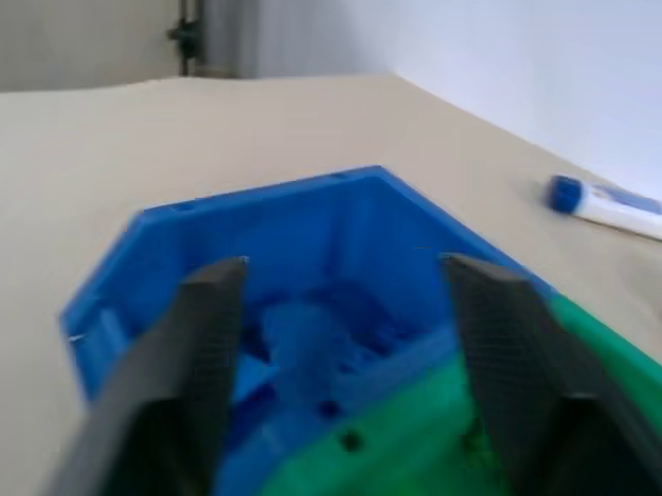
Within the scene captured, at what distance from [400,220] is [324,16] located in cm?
76.3

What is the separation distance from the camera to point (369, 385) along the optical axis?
124 mm

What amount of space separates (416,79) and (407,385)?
70.2 centimetres

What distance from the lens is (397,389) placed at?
124mm

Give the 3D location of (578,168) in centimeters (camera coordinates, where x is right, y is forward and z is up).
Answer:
(32.2, 54.3, 10.3)

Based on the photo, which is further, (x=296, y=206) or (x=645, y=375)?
(x=296, y=206)

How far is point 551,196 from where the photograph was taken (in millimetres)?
444

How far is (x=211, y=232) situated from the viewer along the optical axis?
0.627 feet

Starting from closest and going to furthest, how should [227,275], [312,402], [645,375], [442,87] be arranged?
[227,275]
[312,402]
[645,375]
[442,87]

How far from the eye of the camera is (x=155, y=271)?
181mm

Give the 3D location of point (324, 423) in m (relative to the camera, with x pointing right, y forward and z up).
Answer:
(-0.002, 0.112, -0.047)

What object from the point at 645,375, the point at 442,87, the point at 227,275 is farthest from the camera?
the point at 442,87

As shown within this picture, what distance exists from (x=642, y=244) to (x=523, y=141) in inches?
9.77

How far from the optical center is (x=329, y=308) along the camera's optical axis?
25.4 cm

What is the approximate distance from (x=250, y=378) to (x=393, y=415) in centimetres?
10.0

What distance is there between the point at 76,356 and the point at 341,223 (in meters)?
0.144

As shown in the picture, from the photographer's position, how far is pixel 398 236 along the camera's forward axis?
0.240m

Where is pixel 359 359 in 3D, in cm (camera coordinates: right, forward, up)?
(1.5, 22.6, -6.0)

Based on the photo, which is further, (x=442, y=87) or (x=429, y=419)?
(x=442, y=87)

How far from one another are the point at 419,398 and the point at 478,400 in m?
0.046

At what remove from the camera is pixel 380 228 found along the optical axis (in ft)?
0.817

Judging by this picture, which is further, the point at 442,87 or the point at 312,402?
the point at 442,87

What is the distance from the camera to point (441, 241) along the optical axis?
21.7 cm
